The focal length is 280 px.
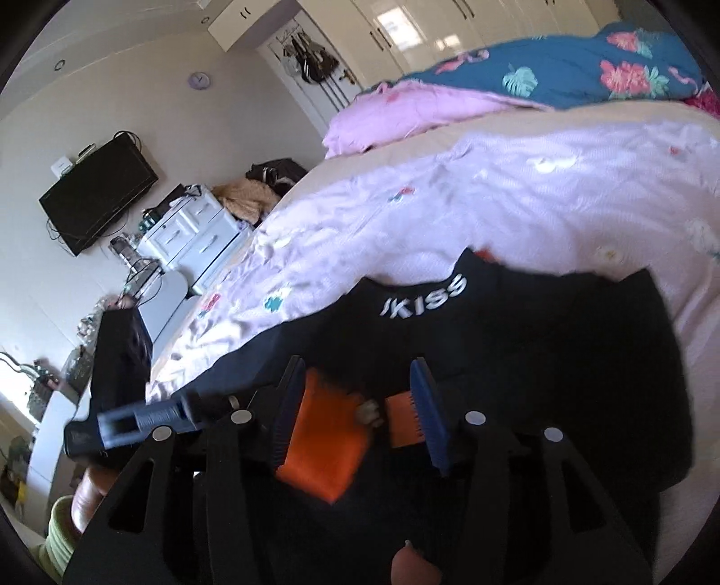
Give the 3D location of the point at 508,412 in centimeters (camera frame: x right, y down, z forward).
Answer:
(9.7, 7.6, 14.7)

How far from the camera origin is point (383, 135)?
3.161 ft

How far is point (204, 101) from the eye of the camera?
1740mm

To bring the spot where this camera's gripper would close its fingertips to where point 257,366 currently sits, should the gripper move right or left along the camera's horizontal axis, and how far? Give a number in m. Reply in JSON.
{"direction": "left", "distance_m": 0.130}

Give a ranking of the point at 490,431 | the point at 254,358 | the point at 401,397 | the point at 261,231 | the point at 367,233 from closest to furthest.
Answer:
the point at 490,431
the point at 401,397
the point at 254,358
the point at 367,233
the point at 261,231

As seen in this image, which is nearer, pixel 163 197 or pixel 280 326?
pixel 280 326

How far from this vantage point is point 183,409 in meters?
0.118

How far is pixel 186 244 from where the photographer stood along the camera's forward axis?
1.377 meters

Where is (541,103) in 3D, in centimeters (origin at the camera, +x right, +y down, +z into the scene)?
(53.1, -55.7, 51.8)

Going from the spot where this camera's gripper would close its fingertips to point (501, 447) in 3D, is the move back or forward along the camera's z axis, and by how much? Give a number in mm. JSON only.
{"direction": "back", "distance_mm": 69}

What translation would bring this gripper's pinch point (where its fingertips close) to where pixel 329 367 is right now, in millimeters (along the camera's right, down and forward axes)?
(-30, 35, 139)

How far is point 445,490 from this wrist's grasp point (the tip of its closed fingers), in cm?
9.9

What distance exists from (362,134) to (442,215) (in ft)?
2.771

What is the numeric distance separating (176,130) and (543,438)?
2.527 metres

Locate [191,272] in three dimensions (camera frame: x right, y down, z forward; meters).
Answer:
(-0.959, -0.134, 1.379)

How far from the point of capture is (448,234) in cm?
33.5

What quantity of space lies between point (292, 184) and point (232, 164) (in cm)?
60.8

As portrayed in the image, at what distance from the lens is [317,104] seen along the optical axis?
272.3 cm

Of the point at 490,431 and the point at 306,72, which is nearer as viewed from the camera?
the point at 490,431

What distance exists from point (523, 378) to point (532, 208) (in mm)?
236

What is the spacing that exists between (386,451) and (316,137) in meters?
3.563

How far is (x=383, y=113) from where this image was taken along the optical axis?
91.6 cm

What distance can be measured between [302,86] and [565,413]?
3.622 metres

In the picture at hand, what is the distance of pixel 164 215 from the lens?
1.275m

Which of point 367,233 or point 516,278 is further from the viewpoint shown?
point 367,233

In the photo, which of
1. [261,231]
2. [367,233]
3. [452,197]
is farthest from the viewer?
[261,231]

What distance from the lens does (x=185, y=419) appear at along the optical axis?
0.393ft
